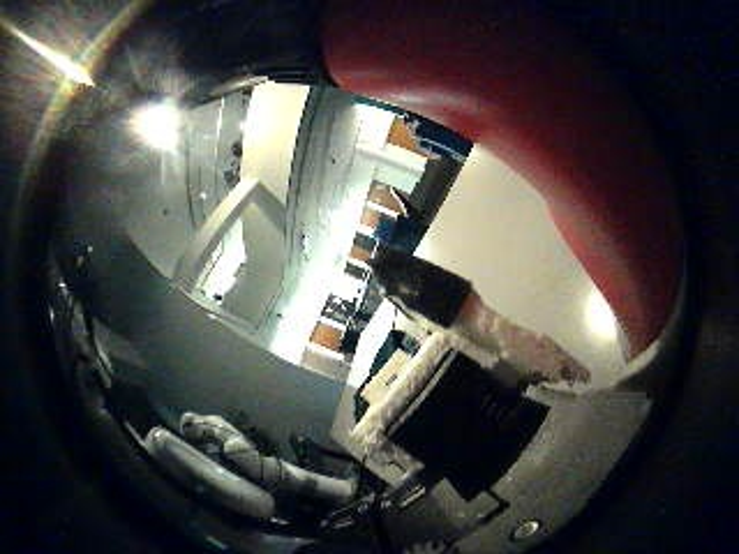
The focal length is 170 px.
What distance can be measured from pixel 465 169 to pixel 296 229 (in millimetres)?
4721

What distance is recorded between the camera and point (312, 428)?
61.10 inches

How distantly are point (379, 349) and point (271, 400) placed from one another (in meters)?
2.060

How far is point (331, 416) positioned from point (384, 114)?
302.33 inches

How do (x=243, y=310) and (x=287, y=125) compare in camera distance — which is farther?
(x=243, y=310)

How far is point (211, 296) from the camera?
396.7 cm

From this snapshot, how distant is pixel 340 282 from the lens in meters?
6.645

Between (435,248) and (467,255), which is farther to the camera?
(435,248)

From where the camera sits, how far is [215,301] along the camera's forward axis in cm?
395.8

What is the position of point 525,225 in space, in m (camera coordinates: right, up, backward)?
(0.240, 0.074, -0.203)

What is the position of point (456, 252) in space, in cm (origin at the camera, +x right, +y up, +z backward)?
(22.4, 5.3, -41.6)

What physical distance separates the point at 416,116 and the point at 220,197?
523.6cm

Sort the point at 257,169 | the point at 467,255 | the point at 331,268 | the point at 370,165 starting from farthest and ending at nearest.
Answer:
the point at 331,268 > the point at 370,165 > the point at 257,169 > the point at 467,255

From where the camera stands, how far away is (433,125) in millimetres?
1877

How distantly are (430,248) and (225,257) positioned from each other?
571.8 cm

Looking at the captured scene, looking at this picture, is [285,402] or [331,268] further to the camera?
[331,268]

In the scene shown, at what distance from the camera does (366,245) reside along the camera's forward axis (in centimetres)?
651.3

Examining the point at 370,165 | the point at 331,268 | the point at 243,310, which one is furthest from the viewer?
the point at 331,268

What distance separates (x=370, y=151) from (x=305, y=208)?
126.96 inches

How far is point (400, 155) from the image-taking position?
17.255 ft

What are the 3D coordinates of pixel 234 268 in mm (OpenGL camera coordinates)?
(-3968, 139, -4358)

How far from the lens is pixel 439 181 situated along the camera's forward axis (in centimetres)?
377.3

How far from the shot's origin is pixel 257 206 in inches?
147.72
